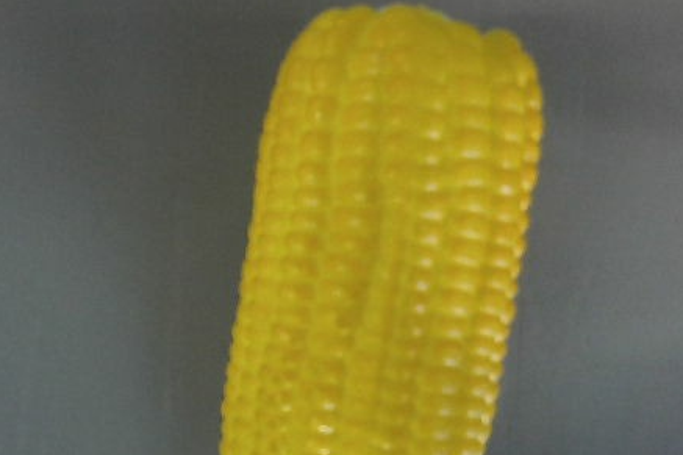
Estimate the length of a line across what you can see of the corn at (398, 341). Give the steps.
Physical span ≈ 4.7 cm
Edge pixels: (237, 319), (504, 357)
Apparent span = √((504 − 237)² + (357 − 319)²) = 270 px
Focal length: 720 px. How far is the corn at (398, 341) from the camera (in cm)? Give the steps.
Distance from the camera = focal length × physical span ÷ apparent span = 720 × 4.7 ÷ 270 = 12.5 cm
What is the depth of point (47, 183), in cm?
17.4
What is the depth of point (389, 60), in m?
0.119
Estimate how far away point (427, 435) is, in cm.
11.9
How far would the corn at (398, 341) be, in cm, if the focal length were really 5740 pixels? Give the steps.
Distance from the camera = focal length × physical span ÷ apparent span = 5740 × 4.7 ÷ 270 = 99.9 cm
